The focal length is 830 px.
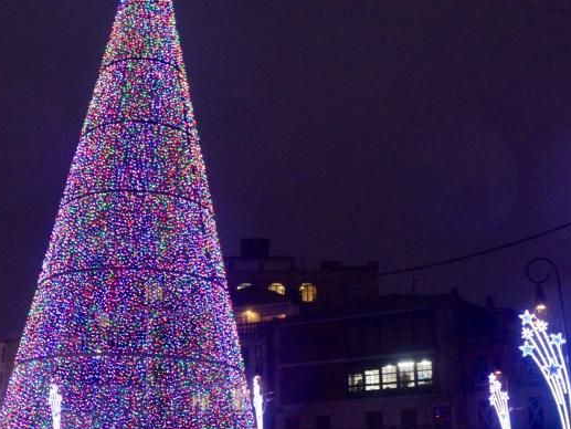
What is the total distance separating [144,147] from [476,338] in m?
38.9

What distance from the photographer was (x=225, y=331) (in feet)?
58.2

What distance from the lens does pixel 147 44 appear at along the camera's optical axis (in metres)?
19.0

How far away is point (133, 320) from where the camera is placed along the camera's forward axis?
1680 centimetres

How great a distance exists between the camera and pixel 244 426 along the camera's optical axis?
17.5 meters

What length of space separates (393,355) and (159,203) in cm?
3969

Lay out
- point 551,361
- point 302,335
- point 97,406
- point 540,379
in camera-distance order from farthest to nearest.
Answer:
point 302,335, point 540,379, point 551,361, point 97,406

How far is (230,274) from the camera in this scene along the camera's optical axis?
75433mm

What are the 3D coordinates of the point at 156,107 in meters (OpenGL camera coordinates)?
(-2.92, 2.40, -18.39)

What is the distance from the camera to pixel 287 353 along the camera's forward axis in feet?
193

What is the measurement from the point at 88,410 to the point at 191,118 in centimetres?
695

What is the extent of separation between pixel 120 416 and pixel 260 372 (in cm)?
4366

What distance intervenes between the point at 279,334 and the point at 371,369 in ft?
24.1

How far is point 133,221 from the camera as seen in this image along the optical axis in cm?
1739

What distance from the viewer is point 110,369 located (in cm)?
1646

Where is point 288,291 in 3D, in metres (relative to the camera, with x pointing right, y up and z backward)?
(0.24, -7.07, -76.49)

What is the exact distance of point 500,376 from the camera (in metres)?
45.7

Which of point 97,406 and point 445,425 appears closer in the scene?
point 97,406

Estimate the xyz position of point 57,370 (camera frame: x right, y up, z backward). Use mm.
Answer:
(-4654, -3195, -16629)

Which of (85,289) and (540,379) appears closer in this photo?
(85,289)

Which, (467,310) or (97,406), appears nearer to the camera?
(97,406)

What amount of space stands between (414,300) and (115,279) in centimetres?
4040

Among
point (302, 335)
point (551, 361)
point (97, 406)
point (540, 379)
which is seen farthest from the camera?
point (302, 335)
